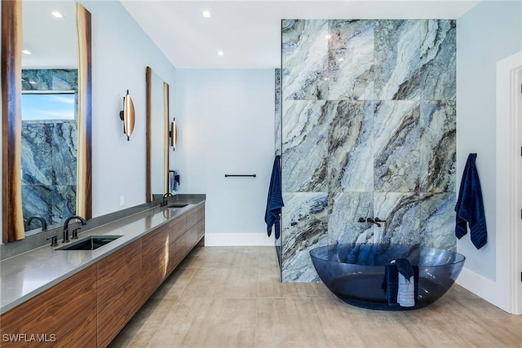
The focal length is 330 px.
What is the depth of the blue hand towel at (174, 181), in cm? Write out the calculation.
Opposite edges: (174, 170), (174, 192)
True size ~ 36.5 cm
Apparent size = 192 - 170 = 22 px
Depth = focal length * true size / apparent size = 330 * 36.5 / 22 = 547.5 cm
